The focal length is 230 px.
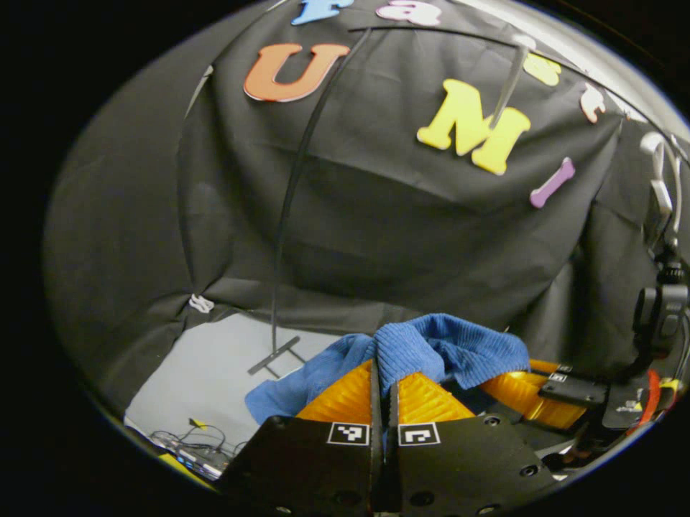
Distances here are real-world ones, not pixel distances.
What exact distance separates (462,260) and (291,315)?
0.870 m

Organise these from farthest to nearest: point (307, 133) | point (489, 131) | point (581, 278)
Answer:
point (581, 278) > point (489, 131) > point (307, 133)

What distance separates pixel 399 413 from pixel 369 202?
65.8 cm

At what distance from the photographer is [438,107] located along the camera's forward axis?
0.448 m

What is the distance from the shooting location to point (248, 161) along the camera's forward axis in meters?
0.586

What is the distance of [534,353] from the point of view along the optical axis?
715 mm

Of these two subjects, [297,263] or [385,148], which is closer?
[385,148]

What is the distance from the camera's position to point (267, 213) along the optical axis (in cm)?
71.7

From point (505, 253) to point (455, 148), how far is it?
1.683 feet

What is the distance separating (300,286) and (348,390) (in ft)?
2.926

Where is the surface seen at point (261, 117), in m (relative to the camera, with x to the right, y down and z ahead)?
(-0.256, -0.440, 0.496)

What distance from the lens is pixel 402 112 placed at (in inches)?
18.86

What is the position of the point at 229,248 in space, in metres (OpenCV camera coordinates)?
(-0.451, -0.044, 0.814)

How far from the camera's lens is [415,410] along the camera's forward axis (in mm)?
76

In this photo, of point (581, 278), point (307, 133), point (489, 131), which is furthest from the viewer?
point (581, 278)

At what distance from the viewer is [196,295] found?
90.0 centimetres

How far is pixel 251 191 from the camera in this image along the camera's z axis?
65.9 centimetres

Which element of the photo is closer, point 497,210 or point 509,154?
point 509,154

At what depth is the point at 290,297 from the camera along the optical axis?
3.382ft

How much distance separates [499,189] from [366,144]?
0.440 m

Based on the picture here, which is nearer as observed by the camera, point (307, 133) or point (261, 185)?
point (307, 133)

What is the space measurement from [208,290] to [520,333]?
4.957 feet

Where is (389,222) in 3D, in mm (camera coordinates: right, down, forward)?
(139, -132, 714)
